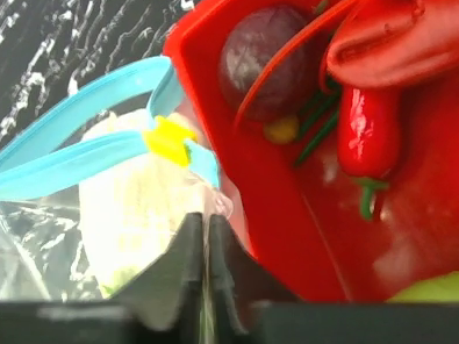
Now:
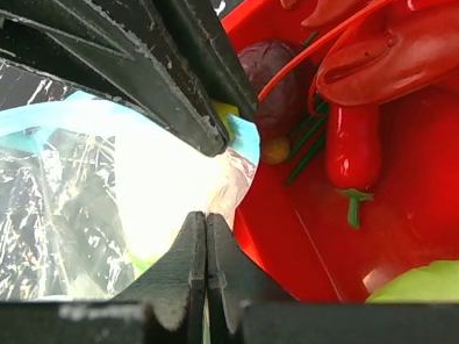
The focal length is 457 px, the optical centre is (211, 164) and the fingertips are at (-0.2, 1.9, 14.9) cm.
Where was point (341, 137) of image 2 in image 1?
[354, 119]
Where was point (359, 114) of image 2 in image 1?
[376, 95]
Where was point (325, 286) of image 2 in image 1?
[335, 284]
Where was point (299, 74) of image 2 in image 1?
[308, 48]
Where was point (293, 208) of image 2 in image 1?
[300, 193]
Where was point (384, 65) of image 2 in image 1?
[407, 40]
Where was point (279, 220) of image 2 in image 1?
[283, 208]
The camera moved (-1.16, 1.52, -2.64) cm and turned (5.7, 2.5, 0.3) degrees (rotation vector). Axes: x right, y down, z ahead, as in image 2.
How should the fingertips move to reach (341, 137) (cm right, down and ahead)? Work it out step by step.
Same point in image 1: (354, 119)
Lens distortion: small
With the camera's turn undone = (354, 119) rotated by (-5.7, -2.5, -0.3) degrees = (332, 164)
Parallax in y = 164 − 137 = 27 px
Pixels from centre = 164 − 164 = 0 px
Depth = (focal length × move down − pixels from centre × move ahead) ÷ parallax = (457 × 1.52 − 0 × (-2.64)) ÷ 27 = (694.64 − 0) ÷ 27 = 694.64 ÷ 27 = 25.7 cm
Right of the camera = (x − centre x) × depth ÷ focal length = (341 − 211) × 25.7 ÷ 457 = 7.3 cm
Down from the camera = (y − centre y) × depth ÷ focal length = (137 − 164) × 25.7 ÷ 457 = -1.5 cm
From the fingertips = (right, down, depth) − fingertips = (7.3, -1.5, 25.7) − (-0.2, 1.9, 14.9) = (7.5, -3.4, 10.8) cm
Would the fingertips close on that exact spot? no
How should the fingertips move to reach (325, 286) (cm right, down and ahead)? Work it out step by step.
Same point in image 1: (335, 284)
Lens distortion: small
With the camera's turn undone = (335, 284) rotated by (-5.7, -2.5, -0.3) degrees = (318, 332)
Parallax in y = 332 − 286 = 46 px
Pixels from centre = 332 − 164 = 168 px
Depth = (focal length × move down − pixels from centre × move ahead) ÷ parallax = (457 × 1.52 − 168 × (-2.64)) ÷ 46 = (694.64 − (-443.52)) ÷ 46 = 1138.16 ÷ 46 = 24.7 cm
Right of the camera = (x − centre x) × depth ÷ focal length = (325 − 211) × 24.7 ÷ 457 = 6.2 cm
Down from the camera = (y − centre y) × depth ÷ focal length = (286 − 164) × 24.7 ÷ 457 = 6.6 cm
From the fingertips = (right, down, depth) − fingertips = (6.2, 6.6, 24.7) − (-0.2, 1.9, 14.9) = (6.4, 4.7, 9.8) cm
Would the fingertips close on that exact spot? no
